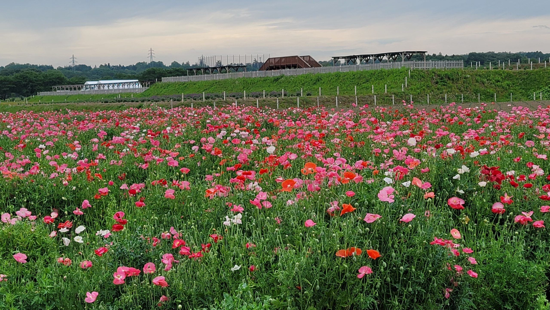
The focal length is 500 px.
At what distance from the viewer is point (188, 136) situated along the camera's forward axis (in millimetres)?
9555

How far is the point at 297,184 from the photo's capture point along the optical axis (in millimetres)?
4641

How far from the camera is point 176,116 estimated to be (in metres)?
14.0

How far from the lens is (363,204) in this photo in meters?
4.11

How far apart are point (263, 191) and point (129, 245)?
1796mm

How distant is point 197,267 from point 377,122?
243 inches

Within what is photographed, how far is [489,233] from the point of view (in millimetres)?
4477

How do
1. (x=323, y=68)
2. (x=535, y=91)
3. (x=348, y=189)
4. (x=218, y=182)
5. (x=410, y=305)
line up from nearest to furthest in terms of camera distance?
(x=410, y=305), (x=348, y=189), (x=218, y=182), (x=535, y=91), (x=323, y=68)

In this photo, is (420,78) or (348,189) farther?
(420,78)

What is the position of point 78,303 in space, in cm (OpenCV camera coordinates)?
(-134, 101, 343)

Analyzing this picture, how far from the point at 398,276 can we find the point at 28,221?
3.59 meters

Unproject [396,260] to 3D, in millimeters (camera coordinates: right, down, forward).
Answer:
(809, 702, 3363)

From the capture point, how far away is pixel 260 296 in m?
3.35

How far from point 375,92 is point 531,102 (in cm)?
1397

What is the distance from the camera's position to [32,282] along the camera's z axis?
345cm

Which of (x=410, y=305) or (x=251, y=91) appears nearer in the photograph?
(x=410, y=305)

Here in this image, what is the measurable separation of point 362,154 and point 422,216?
3.40 m

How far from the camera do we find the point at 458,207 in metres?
4.17

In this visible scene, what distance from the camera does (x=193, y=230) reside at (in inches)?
176

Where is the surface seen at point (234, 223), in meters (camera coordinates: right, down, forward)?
(-0.34, 0.57, 4.18)

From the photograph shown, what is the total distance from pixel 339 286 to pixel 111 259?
5.71ft

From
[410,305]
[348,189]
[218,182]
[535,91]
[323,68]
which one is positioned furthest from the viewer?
[323,68]

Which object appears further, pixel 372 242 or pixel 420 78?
pixel 420 78
